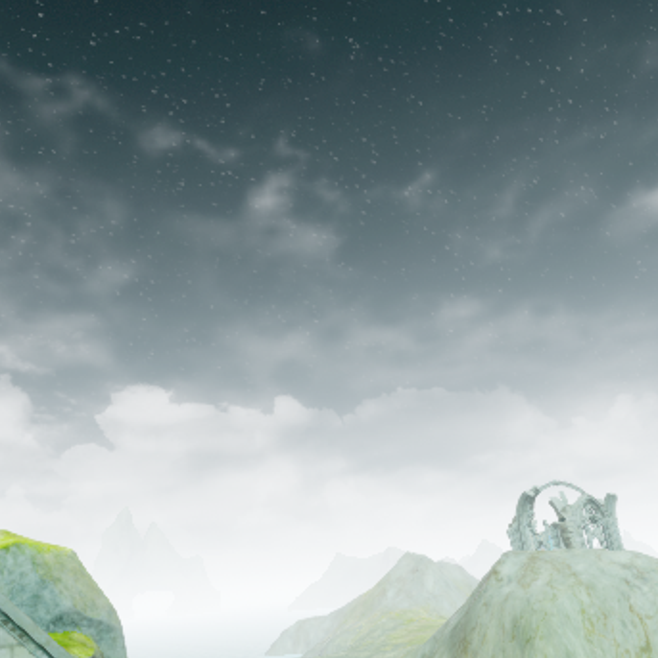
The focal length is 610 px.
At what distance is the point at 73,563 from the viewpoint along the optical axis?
44.1 ft

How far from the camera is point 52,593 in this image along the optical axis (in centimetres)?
1198

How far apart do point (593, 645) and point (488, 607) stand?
516 cm

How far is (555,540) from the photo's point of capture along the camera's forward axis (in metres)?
60.8

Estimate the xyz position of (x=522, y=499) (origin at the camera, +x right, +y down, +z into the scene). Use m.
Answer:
(18.44, 16.94, 58.96)

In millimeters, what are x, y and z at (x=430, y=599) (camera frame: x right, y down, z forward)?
(12627, 34503, 74385)

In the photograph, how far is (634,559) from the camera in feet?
98.3

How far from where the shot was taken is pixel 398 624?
61705mm

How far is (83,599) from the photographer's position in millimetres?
12678

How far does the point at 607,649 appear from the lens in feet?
85.2

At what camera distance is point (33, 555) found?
12.4m

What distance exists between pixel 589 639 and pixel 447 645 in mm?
8001

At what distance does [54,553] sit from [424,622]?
5695 cm

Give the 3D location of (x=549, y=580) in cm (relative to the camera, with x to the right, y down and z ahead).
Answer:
(1059, 1238, 2919)

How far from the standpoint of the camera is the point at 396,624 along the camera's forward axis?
203 ft
